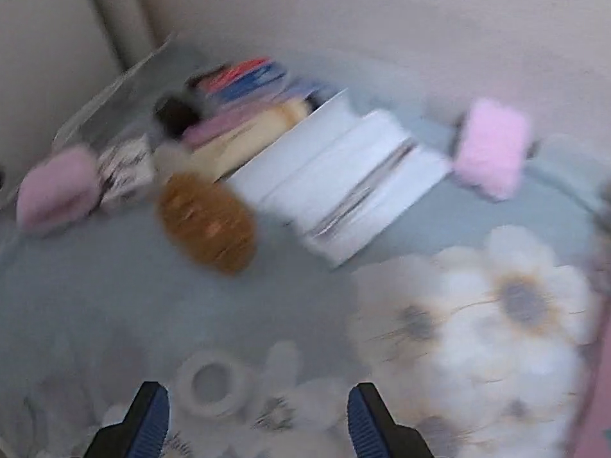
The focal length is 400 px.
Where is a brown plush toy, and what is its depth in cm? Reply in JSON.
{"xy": [207, 220], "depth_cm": 21.7}
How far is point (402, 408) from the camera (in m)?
0.190
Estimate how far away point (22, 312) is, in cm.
26.0
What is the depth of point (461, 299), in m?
0.212
